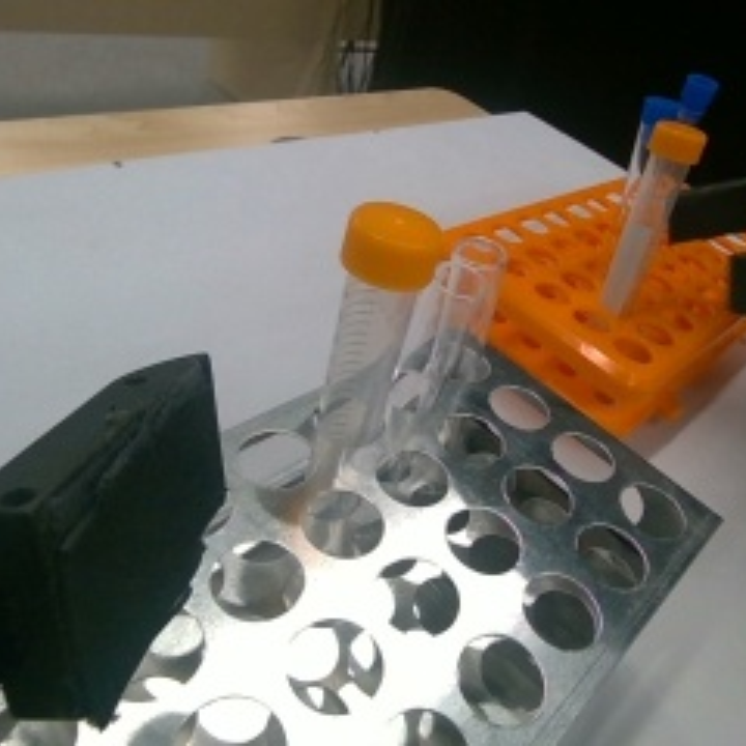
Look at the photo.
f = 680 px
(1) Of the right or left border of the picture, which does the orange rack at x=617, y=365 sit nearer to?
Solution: right
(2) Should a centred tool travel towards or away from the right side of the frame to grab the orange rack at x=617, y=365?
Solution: towards
